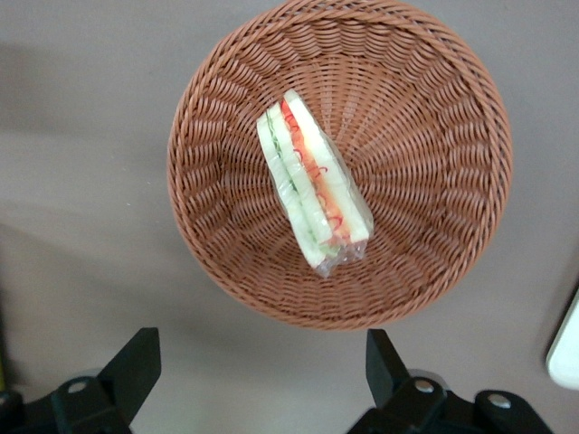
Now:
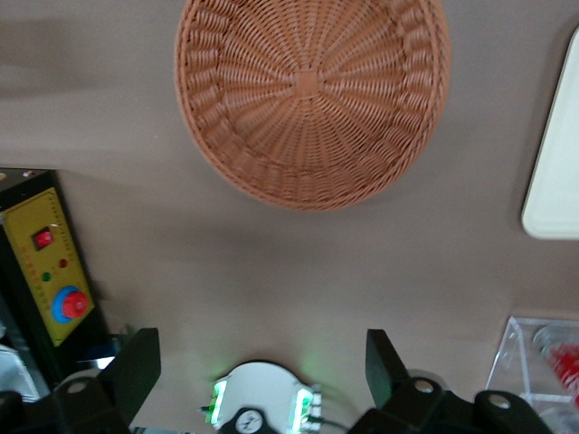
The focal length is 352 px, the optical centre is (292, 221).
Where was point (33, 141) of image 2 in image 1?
out of view
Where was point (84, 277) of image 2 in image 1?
[0, 355]
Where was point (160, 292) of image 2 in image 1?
hidden
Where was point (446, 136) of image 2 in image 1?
[478, 260]
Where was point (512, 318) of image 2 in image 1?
out of view
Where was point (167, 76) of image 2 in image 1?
[158, 138]
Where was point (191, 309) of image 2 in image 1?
hidden
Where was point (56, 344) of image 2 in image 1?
out of view
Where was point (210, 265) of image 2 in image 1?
[169, 361]
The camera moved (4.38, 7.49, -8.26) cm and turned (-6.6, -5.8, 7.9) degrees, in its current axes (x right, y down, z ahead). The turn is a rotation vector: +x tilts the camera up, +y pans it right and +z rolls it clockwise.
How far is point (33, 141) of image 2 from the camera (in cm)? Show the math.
Match in image 1: out of view, so can't triangulate
Estimated depth ≈ 50.7 cm
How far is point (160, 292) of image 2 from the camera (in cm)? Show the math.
Match in image 1: hidden, so can't triangulate
Estimated depth ≈ 61.1 cm
